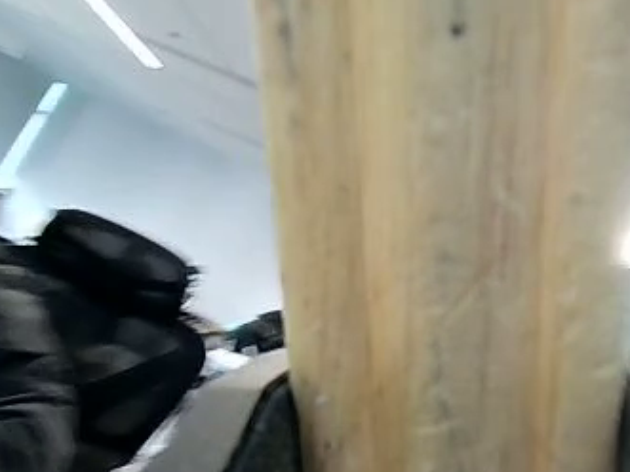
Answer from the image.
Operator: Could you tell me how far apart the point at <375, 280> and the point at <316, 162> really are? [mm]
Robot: 16 mm
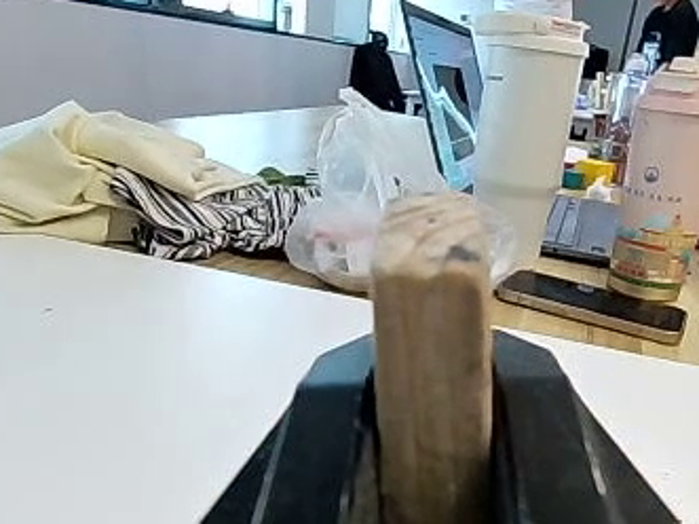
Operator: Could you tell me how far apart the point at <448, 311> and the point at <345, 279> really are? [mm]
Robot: 394 mm
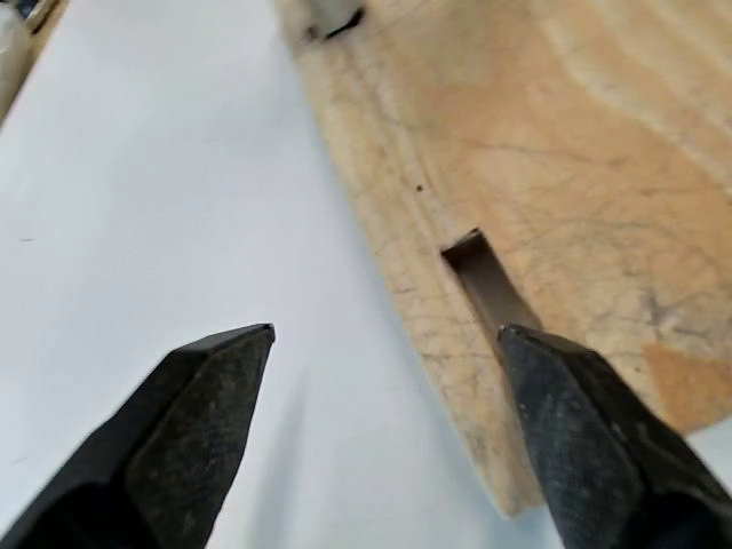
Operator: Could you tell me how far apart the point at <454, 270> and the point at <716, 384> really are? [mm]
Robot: 71 mm
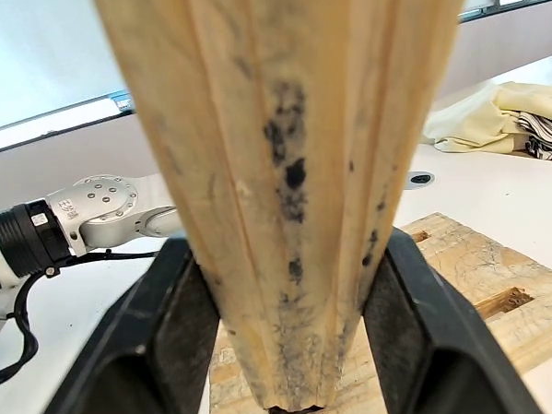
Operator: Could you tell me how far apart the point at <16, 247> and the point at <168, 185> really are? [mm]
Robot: 270 mm
